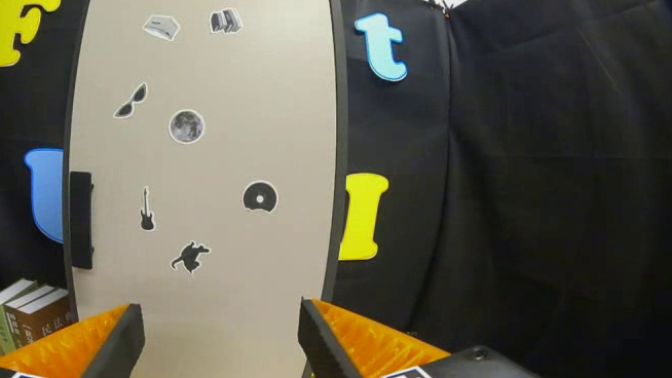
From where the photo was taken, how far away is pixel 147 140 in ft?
1.144

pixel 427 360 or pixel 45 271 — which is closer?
pixel 427 360

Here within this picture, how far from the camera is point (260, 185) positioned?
0.393 metres

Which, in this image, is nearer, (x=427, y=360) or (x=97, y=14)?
(x=427, y=360)

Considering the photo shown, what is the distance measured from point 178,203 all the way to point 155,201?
0.096 feet

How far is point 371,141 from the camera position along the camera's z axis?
0.933 metres

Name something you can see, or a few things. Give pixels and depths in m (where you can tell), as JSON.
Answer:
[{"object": "closed cabinet door", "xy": [201, 191], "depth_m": 0.374}, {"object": "wall", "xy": [530, 191]}]

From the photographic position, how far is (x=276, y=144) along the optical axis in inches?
15.48

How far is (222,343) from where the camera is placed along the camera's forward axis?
1.324ft

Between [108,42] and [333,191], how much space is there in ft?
1.230

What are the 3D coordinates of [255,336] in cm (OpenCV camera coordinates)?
(-9.4, 23.6, 41.4)

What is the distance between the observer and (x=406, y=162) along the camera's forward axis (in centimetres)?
97.7

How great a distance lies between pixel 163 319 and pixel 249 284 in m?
0.135

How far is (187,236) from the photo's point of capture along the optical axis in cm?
37.5

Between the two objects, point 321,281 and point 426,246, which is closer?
point 321,281

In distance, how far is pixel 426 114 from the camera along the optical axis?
102.3cm

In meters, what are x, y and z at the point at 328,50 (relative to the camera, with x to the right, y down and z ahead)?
(0.001, -0.200, 0.399)

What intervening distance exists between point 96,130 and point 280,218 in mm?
269
